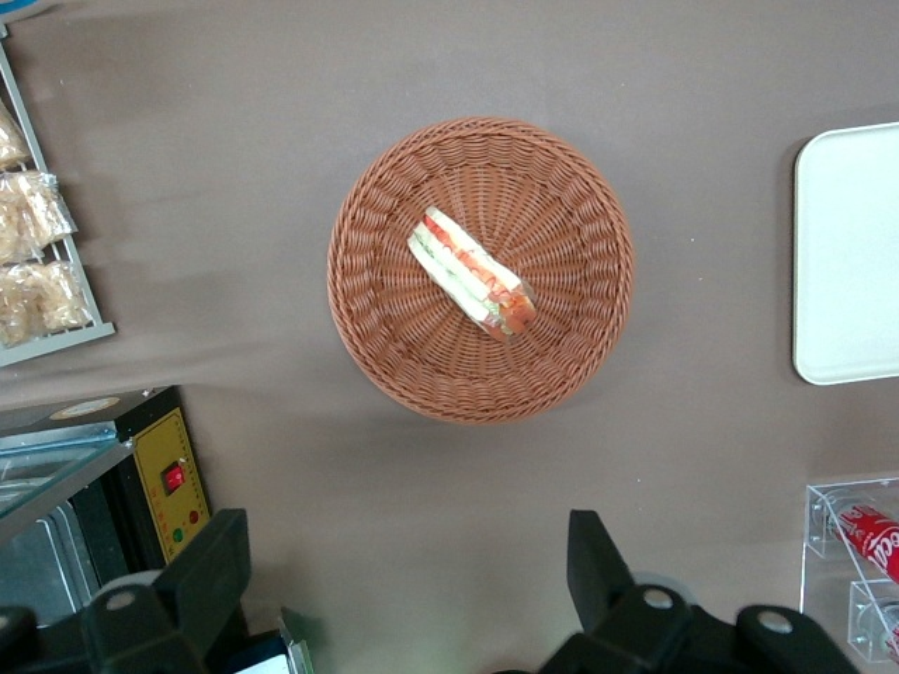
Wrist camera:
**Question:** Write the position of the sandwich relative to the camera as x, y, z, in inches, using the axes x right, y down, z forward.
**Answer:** (0.6, -2.4, 18.4)

